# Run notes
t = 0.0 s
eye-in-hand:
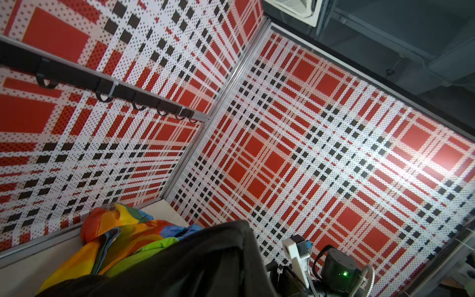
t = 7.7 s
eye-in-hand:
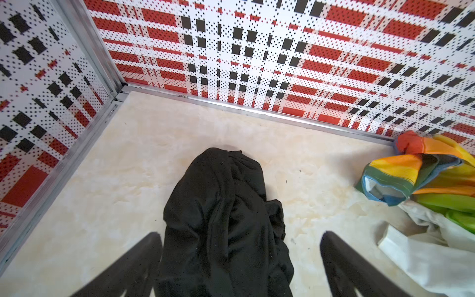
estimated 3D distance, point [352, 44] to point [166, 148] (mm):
455
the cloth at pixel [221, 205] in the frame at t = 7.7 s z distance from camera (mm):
253
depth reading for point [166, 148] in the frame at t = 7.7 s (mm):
384
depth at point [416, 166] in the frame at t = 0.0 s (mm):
620
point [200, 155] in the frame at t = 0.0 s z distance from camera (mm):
853
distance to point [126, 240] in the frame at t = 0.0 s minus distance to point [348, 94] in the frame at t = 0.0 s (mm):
-189
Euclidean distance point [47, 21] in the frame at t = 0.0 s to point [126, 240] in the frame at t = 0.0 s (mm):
495
